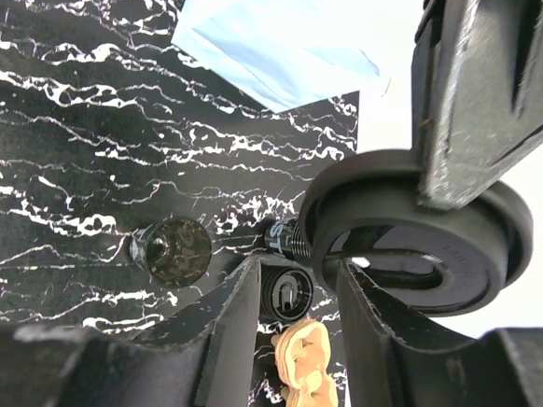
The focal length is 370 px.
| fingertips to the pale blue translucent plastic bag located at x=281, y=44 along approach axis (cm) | 37.1 |
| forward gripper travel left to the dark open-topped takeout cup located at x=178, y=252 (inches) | 8.4 |
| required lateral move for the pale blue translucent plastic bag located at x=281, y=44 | left |
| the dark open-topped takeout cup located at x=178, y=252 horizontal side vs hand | left |
